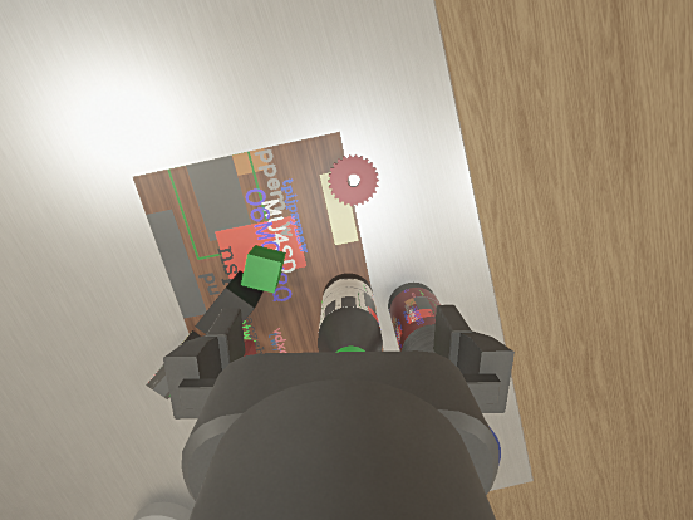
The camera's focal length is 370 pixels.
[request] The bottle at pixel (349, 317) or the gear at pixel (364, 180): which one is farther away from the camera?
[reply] the gear
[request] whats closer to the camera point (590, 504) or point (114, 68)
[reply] point (114, 68)
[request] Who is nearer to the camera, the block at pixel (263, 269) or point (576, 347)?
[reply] the block at pixel (263, 269)
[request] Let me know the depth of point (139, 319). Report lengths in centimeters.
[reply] around 39.6 centimeters
